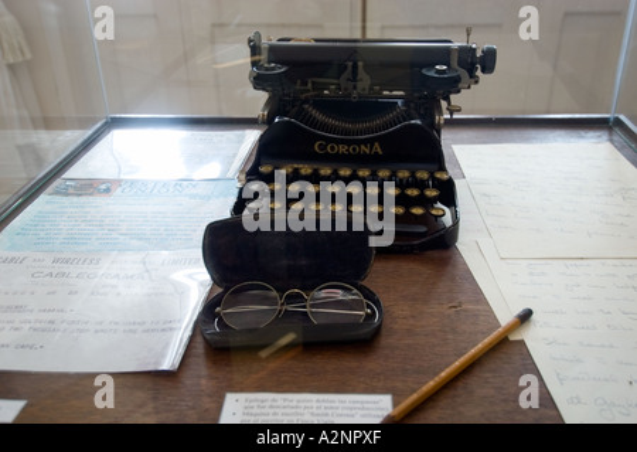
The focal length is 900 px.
The width across the pencil at pixel x=456, y=367 works out to 0.009 meters.
A ruler laid along the eyeglass case at pixel x=286, y=275 would read about 0.142 meters.
Between the pencil at pixel x=456, y=367 and the typewriter at pixel x=363, y=131, the one that lies farther from the camera is the typewriter.
